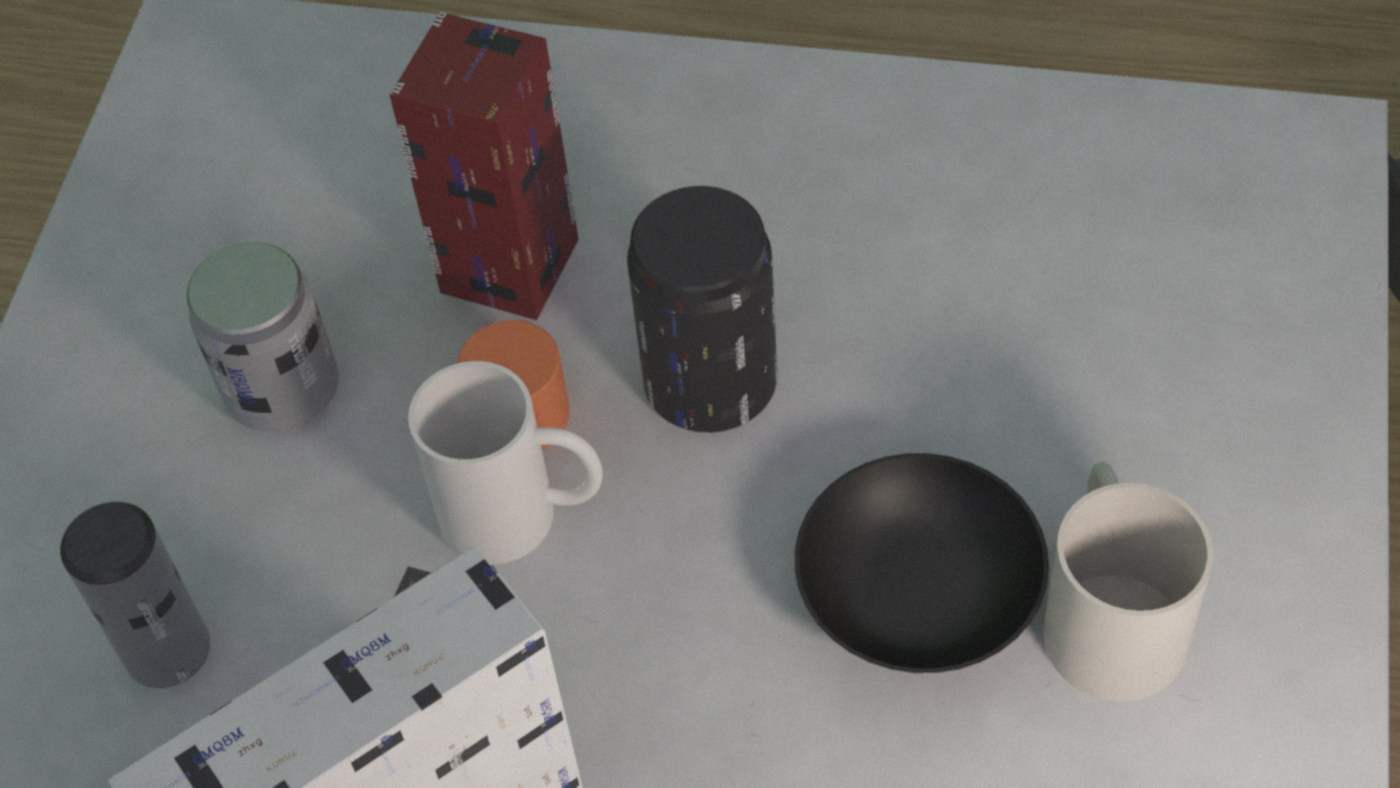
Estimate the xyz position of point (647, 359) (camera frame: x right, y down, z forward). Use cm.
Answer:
(-3.2, -2.1, 132.9)

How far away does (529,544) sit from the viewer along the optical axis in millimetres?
1320

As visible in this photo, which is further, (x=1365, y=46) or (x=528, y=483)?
(x=1365, y=46)

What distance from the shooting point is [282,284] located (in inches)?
51.81

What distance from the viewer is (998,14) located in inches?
98.44

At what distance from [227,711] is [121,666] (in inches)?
15.89

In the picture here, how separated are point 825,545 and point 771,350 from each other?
12.9cm

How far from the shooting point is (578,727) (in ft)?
4.13

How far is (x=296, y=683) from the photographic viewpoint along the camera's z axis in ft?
3.04

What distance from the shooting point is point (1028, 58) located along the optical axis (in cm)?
245.9

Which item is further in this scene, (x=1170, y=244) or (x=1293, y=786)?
(x=1170, y=244)

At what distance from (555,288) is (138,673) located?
14.71 inches

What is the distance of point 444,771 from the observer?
0.97m

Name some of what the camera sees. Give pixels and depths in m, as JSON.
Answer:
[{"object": "jar", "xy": [704, 308], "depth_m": 1.258}, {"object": "box", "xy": [487, 163], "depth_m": 1.302}]

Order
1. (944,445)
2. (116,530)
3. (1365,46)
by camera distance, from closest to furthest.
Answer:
(116,530)
(944,445)
(1365,46)

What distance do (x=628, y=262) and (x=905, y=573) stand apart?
0.25 m

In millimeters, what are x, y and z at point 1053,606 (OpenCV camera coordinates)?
(201, 121, 1225)

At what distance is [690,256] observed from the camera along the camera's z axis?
4.128ft
